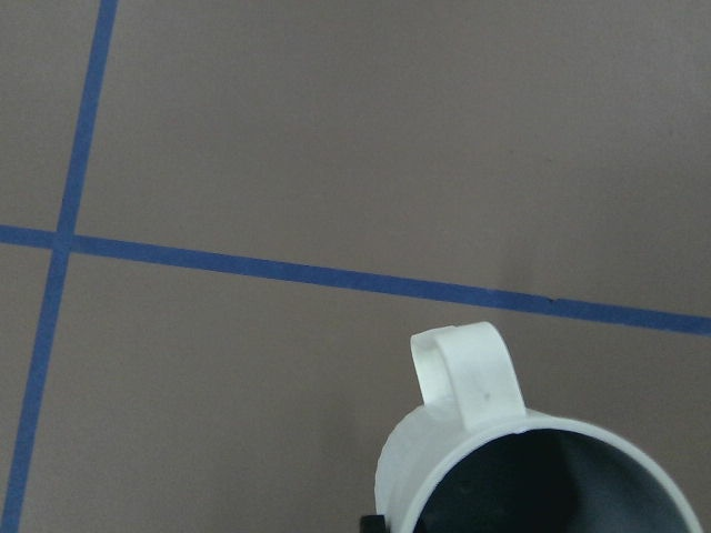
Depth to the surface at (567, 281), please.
I'd say 27.5 centimetres.
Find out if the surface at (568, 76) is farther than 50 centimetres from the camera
nope
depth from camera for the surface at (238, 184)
Around 28.4 centimetres.
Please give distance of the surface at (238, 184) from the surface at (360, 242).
Approximately 7.4 centimetres.
